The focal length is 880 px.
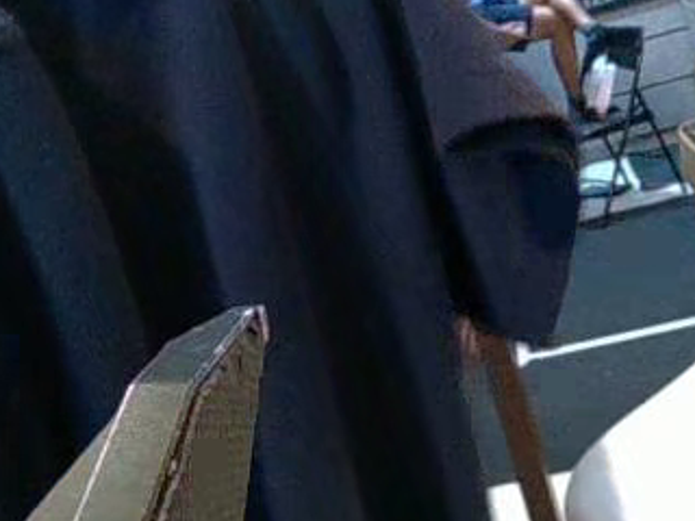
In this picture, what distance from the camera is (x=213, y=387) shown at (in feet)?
0.302

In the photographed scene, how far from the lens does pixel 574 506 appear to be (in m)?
0.948

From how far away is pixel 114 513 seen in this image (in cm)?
7.7

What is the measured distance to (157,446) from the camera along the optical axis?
0.082 metres

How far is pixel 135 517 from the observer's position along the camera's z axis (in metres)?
0.076

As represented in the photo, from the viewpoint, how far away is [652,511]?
2.923 feet

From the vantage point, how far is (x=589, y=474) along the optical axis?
98.5 centimetres
